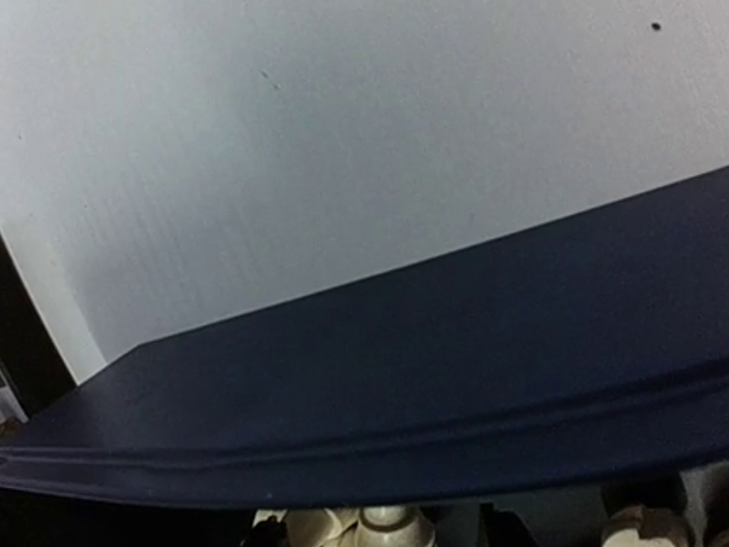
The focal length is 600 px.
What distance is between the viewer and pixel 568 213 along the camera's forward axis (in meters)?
0.090

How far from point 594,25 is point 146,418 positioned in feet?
0.291

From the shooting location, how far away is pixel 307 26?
0.318ft

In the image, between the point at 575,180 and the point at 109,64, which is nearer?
the point at 575,180

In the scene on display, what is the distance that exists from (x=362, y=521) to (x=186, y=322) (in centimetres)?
6.2

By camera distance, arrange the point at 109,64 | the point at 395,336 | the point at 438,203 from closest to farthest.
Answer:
the point at 395,336, the point at 438,203, the point at 109,64

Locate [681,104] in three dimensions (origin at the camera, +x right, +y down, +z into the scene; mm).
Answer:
(46, -24, 76)

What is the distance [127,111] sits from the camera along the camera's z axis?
0.123 meters

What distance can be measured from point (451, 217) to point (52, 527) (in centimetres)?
12.4

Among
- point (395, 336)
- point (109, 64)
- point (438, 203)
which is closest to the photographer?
point (395, 336)

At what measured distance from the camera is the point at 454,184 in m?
0.097

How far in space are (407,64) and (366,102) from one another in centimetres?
1.0

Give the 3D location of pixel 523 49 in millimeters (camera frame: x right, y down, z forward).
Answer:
(24, -34, 83)

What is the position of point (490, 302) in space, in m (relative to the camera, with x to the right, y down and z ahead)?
(0.015, 0.003, 0.069)

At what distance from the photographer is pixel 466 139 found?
0.304 feet

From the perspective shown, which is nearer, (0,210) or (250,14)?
(250,14)

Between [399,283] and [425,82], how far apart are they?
0.033 m

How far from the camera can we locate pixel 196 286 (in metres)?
0.133

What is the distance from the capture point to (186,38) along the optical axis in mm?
109

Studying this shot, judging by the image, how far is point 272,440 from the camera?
0.060m

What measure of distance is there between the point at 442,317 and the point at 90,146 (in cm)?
10.3

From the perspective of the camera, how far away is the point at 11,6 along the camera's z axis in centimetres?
12.9
